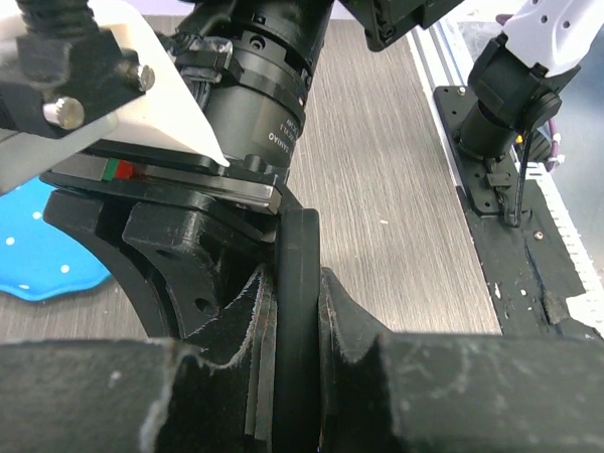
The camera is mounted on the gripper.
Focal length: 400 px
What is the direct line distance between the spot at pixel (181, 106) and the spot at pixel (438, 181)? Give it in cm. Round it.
42 cm
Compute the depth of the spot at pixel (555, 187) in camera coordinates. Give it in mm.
477 mm
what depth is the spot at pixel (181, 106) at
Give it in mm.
99 mm
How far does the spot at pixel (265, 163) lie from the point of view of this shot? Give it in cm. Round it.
12 cm
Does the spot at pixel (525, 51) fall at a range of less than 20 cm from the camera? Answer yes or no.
no
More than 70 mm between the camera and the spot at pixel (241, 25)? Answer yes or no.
yes
